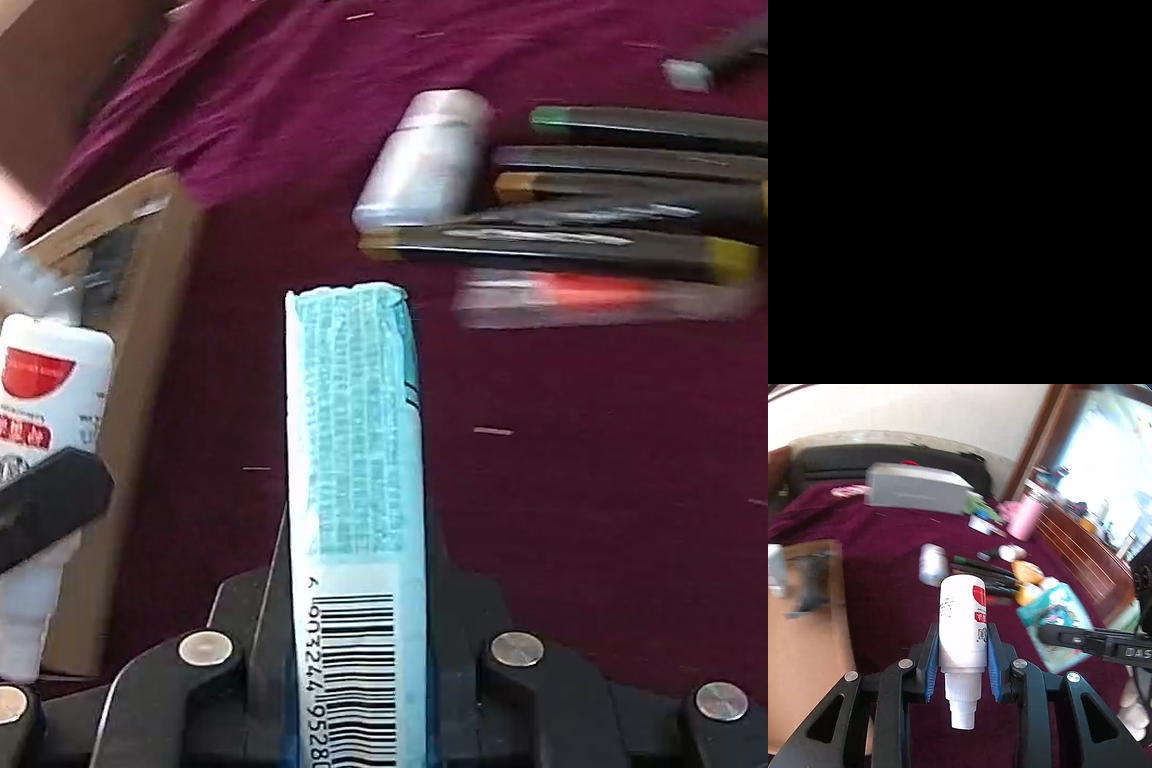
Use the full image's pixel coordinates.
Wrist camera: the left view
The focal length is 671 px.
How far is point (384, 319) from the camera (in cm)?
9.1
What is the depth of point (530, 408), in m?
0.226
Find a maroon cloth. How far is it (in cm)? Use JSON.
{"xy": [607, 511], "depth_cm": 19.2}
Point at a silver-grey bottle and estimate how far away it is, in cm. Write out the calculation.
Position in the image: (427, 153)
Edge pixels: (383, 147), (473, 188)
Apparent size = √((473 − 383)² + (188 − 147)²) = 99 px
Actual size ≈ 4.5 cm
Distance from the camera = focal length × actual size ÷ apparent size = 671 × 4.5 ÷ 99 = 30.5 cm
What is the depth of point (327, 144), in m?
0.381
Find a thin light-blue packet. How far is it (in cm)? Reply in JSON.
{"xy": [357, 489], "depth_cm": 8.2}
